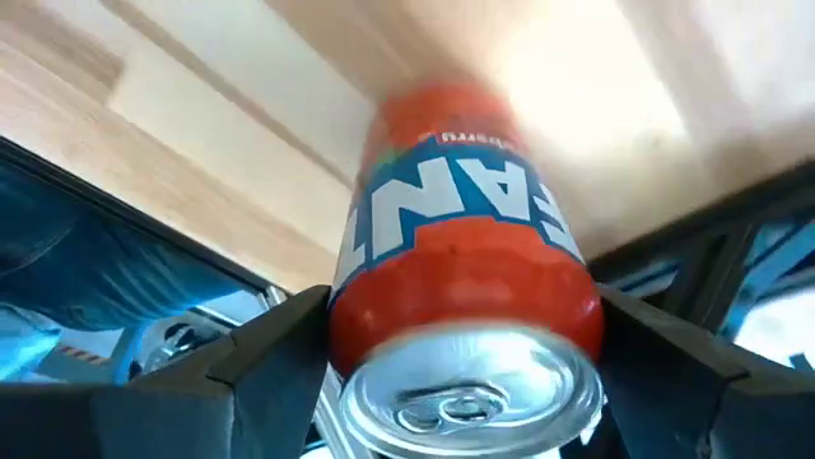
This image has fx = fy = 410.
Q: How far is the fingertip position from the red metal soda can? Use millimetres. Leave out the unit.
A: 37
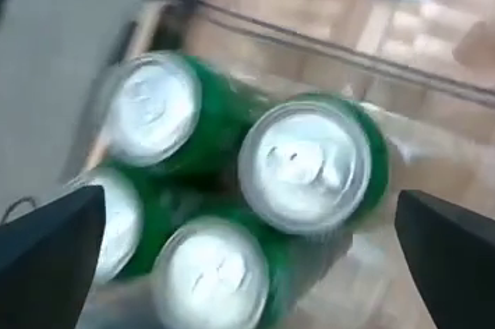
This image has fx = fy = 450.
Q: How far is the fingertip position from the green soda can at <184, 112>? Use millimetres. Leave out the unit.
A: 108
